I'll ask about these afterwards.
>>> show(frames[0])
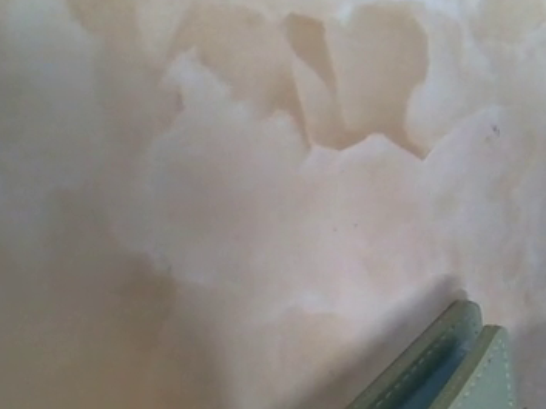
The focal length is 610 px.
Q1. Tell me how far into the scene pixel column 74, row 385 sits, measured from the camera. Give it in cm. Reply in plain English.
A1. Roughly 7.7 cm from the viewpoint.

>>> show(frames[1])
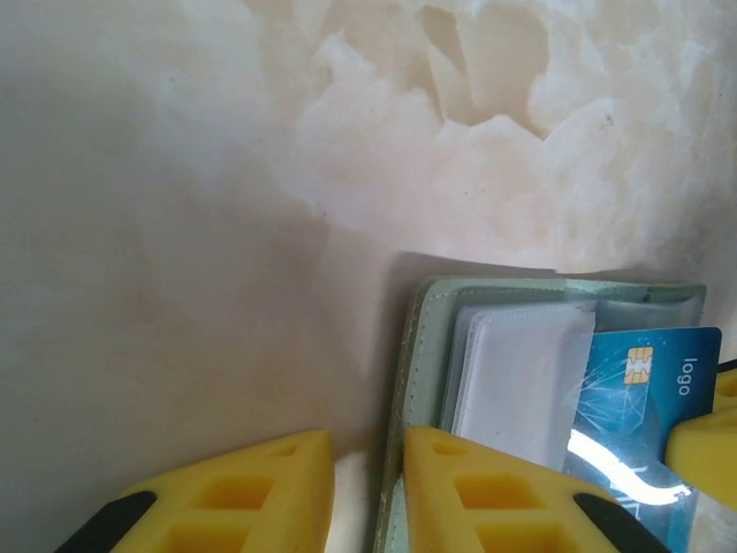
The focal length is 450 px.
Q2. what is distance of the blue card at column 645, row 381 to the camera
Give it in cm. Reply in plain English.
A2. Around 13.0 cm.

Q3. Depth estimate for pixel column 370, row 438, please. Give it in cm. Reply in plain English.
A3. About 9.9 cm from the camera.

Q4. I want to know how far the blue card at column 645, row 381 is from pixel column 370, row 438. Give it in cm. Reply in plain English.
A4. Looks like 8.6 cm.

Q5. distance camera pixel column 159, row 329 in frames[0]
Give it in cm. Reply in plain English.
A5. Approximately 8.6 cm.

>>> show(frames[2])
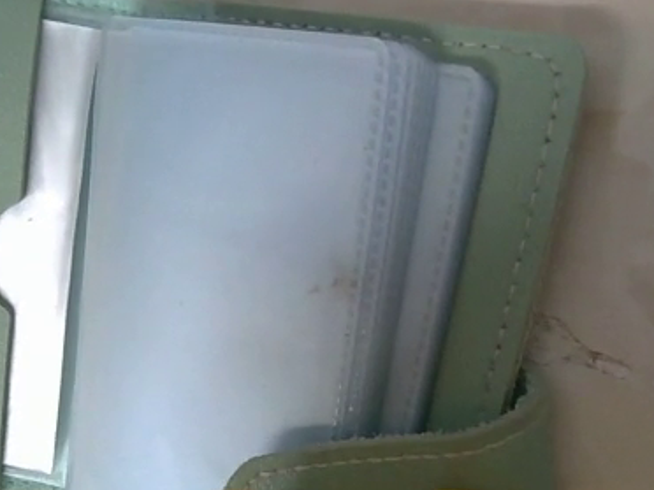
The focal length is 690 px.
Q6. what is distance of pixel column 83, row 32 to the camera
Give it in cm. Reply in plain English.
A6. Approximately 12.2 cm.

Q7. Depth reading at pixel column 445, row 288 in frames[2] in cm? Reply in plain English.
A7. I'd say 9.0 cm.

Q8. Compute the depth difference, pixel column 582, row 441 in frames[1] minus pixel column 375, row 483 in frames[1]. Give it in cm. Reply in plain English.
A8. Pixel column 582, row 441 in frames[1] is farther by 2.4 cm.

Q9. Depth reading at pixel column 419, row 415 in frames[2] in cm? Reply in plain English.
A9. Roughly 9.3 cm.

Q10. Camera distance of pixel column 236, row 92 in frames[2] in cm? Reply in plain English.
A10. Close to 9.6 cm.

